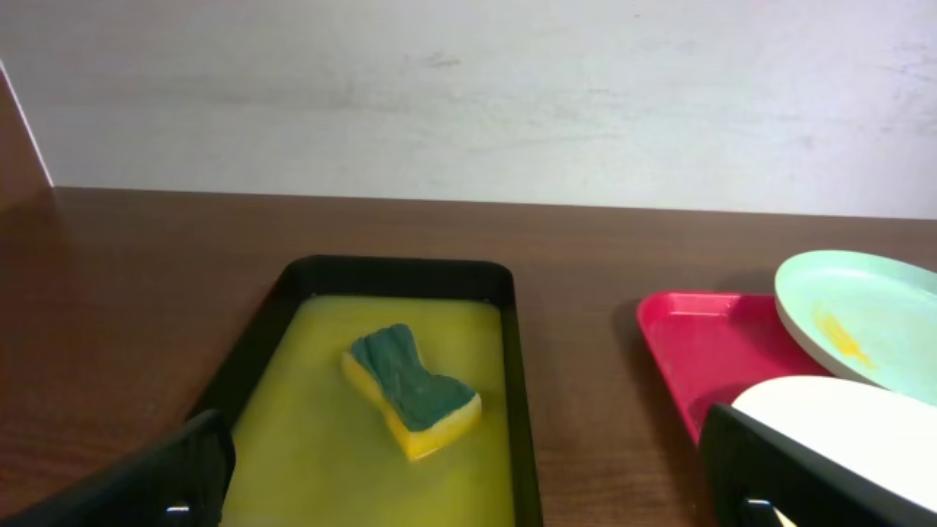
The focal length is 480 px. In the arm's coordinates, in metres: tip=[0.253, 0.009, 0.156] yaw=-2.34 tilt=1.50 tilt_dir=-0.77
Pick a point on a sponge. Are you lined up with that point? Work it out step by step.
Sponge: pixel (413, 388)
Spot straight below the gripper: below the picture
Offset right in the picture ≈ -0.029 m
Offset up in the picture ≈ 0.147 m
Picture right, in the arm's axes = (cos(yaw), sin(yaw)) = (cos(-2.34), sin(-2.34)) = (-0.696, -0.718)
Picture up, in the arm's axes = (-sin(yaw), cos(yaw)) = (0.718, -0.696)
Move = offset right × picture right + offset up × picture up = -0.029 × (-0.696, -0.718) + 0.147 × (0.718, -0.696) = (0.126, -0.081) m
New position = tip + move = (0.253, 0.009) + (0.126, -0.081) = (0.379, -0.072) m
Length of the move = √(0.126² + (-0.081)²) = 0.150 m
Lined up (within 0.02 m)? 0.150 ≥ 0.02, so no
